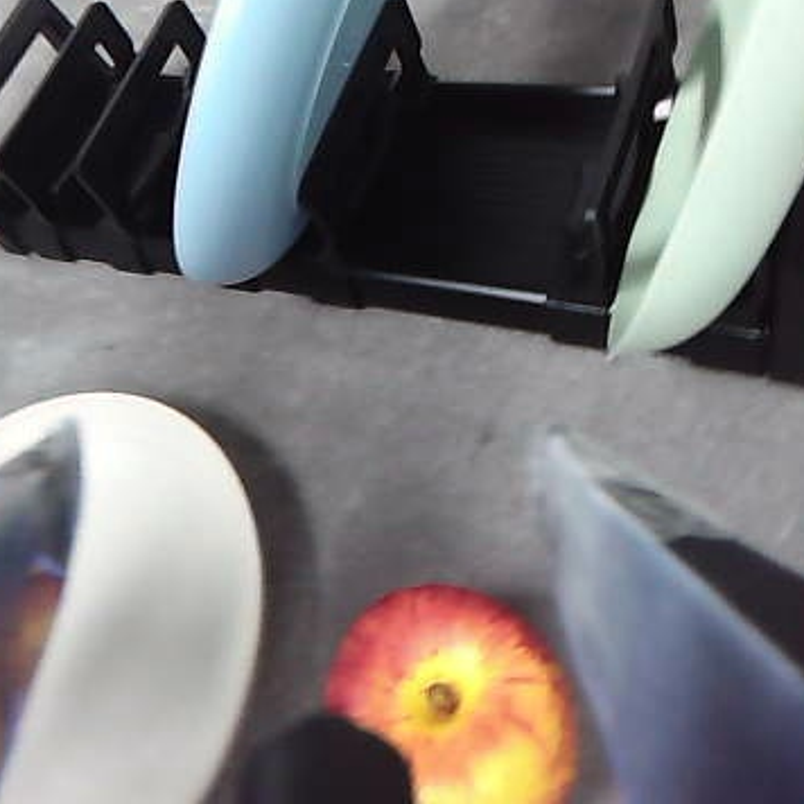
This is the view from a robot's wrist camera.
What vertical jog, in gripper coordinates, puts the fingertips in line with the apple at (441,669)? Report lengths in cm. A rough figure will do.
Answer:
down by 14 cm
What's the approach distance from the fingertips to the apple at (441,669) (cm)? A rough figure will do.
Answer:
11 cm
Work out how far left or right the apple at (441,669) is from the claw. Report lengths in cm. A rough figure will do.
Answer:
right by 4 cm
